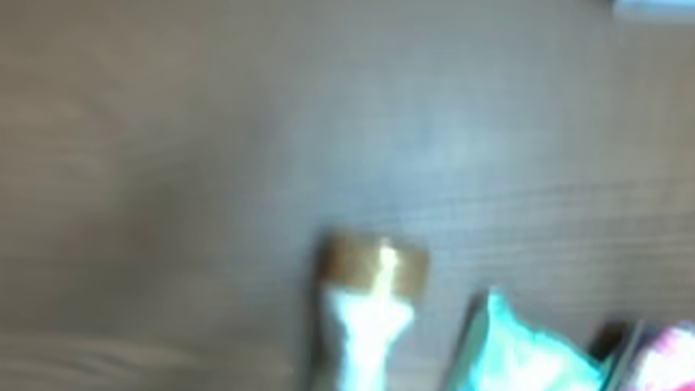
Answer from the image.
### longest dimension the gold cap
In mm, please. Reply in plain English.
The overall length of the gold cap works out to 56 millimetres.

### What is the depth value of the gold cap in mm? Reply in plain English.
The depth of the gold cap is 359 millimetres.

